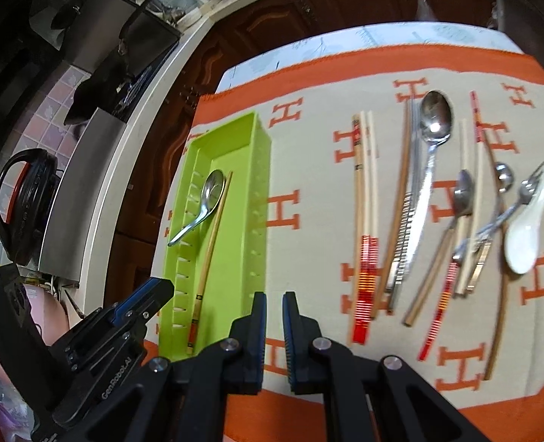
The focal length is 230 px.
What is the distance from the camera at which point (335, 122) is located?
0.253 metres

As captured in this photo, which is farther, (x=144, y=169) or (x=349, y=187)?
(x=144, y=169)

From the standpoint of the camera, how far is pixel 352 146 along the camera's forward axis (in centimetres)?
23.1

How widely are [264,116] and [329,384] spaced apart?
1.098ft

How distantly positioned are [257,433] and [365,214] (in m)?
0.251

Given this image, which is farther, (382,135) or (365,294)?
(382,135)

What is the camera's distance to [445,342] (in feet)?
0.415

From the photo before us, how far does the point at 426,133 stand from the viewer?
7.28 inches

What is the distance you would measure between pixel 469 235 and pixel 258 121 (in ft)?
0.823

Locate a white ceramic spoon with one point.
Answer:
(526, 234)

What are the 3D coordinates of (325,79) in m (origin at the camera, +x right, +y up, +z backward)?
(0.078, 0.208, -0.287)

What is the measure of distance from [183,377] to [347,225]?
18.3 cm

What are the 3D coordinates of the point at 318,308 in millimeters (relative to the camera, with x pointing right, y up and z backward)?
(41, -77, -193)

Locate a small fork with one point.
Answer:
(526, 193)

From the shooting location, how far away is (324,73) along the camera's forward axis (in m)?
0.294

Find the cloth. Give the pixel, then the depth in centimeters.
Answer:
[310, 174], 24.6 centimeters

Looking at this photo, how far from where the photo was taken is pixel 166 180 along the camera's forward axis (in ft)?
1.581

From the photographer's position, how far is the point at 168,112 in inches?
18.86

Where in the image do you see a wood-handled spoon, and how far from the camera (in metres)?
(462, 200), 0.148 metres

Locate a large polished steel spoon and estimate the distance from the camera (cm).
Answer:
[433,128], 17.7 cm

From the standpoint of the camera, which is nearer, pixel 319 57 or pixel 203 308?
pixel 203 308

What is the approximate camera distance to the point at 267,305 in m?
0.219

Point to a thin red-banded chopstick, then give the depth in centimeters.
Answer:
[444, 291], 14.2 centimeters
